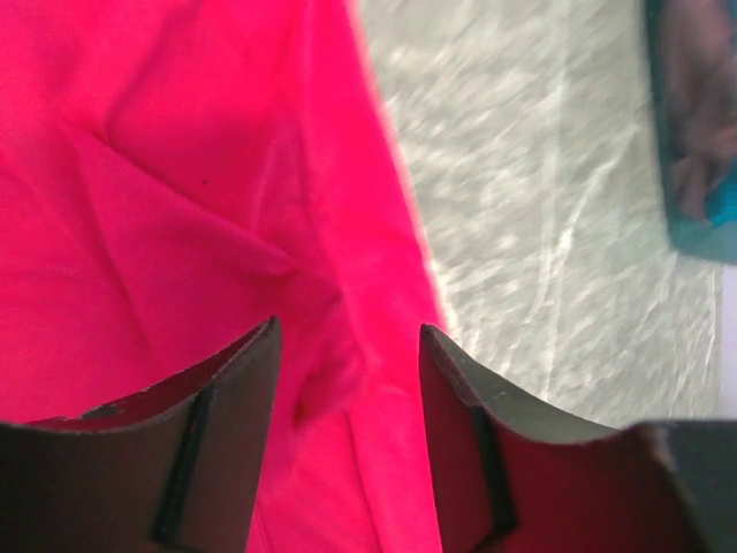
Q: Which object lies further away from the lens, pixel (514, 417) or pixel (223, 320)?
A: pixel (223, 320)
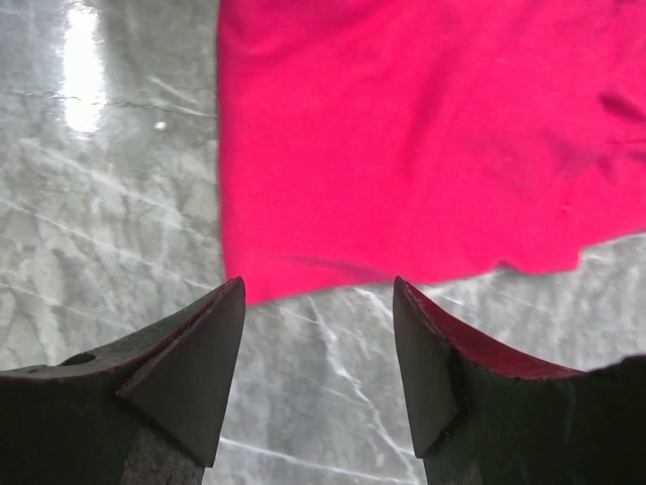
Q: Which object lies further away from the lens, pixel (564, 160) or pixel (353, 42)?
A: pixel (564, 160)
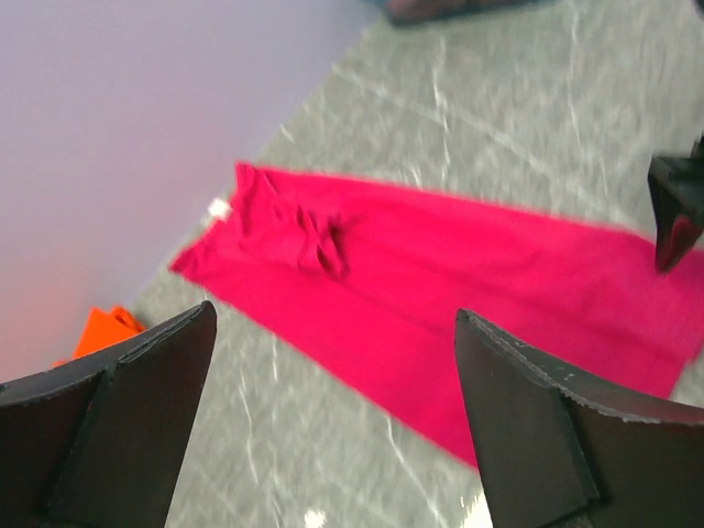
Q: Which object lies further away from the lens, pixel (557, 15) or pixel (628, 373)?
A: pixel (557, 15)
